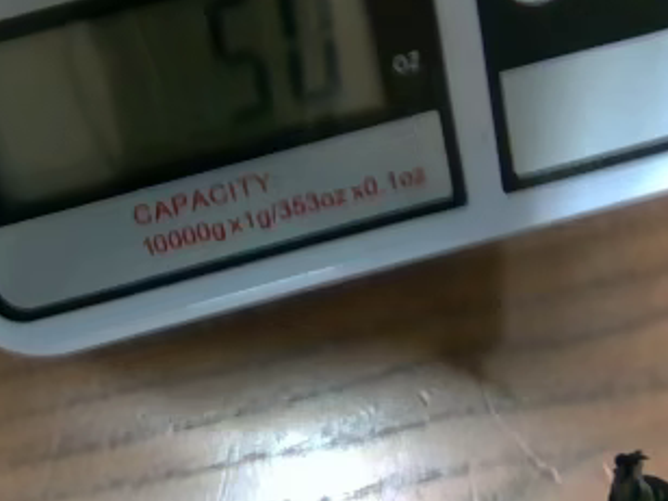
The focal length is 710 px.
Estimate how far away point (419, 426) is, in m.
0.125
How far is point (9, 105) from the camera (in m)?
0.090
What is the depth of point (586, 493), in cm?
13.0
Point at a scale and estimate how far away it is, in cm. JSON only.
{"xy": [237, 90], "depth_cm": 9.2}
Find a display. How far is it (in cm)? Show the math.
Position in the image: (183, 81)
Edges: (154, 6), (195, 163)
Size in pixels = √((195 - 154)² + (163 - 6)²) = 162 px
True size ≈ 2.0 cm
Distance = focal length · true size / size in pixels = 710 · 2.0 / 162 = 8.8 cm
